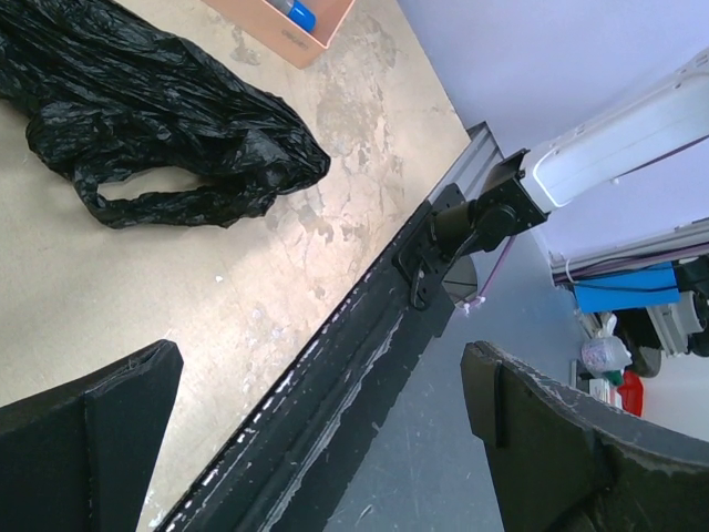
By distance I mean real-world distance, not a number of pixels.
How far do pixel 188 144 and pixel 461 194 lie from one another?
0.446m

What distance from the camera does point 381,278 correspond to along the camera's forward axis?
1.720 ft

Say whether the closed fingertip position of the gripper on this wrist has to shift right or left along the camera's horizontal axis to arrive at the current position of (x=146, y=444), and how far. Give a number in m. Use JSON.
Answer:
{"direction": "left", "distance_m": 0.046}

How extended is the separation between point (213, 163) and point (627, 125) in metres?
0.353

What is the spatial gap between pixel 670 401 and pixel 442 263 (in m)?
3.087

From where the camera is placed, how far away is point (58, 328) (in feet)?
0.959

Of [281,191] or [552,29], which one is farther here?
[552,29]

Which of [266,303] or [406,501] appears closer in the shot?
[266,303]

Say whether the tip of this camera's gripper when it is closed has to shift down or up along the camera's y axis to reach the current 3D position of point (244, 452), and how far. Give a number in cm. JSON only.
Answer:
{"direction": "down", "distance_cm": 11.6}

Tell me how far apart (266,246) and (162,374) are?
0.971 ft

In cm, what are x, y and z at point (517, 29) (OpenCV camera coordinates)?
(24.0, -34.8, 70.0)

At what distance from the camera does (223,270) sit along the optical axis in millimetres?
387

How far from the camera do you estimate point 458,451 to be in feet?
1.788

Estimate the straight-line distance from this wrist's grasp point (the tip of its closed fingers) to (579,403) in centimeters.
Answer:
7.6

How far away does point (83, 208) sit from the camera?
0.318 metres

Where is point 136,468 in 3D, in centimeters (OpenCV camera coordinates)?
(-5.5, 5.1, 11.9)

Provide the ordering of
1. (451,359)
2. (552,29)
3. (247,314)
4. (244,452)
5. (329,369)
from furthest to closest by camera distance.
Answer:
(552,29) > (451,359) > (329,369) > (247,314) > (244,452)

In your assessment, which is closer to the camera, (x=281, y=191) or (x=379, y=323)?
(x=281, y=191)

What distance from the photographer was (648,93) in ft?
1.380

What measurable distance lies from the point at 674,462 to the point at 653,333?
1556 mm

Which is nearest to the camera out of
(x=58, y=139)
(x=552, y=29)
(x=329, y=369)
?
(x=58, y=139)

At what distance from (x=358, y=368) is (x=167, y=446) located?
0.636ft

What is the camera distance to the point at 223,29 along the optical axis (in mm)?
447

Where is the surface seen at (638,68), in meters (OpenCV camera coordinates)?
(0.393, -0.274, 0.658)

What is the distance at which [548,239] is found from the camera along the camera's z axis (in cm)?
88.1

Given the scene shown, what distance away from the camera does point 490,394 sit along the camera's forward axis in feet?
0.424

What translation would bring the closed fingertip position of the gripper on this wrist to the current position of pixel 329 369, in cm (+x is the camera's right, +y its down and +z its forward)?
(-1.5, 7.0, 29.3)
